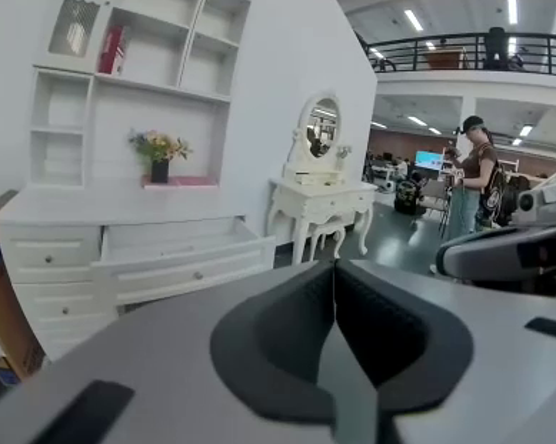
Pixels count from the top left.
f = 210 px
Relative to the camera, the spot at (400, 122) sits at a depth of 4.55 metres.
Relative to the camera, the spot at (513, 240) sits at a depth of 0.10 metres.
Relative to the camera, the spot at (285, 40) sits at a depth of 1.30 metres.
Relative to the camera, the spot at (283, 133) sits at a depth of 1.66 metres.
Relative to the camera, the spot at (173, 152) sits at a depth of 1.02 metres.
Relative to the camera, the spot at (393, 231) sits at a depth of 2.72 metres.
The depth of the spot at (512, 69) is 1.68 metres.
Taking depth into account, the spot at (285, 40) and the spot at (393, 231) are 2.65 metres apart.
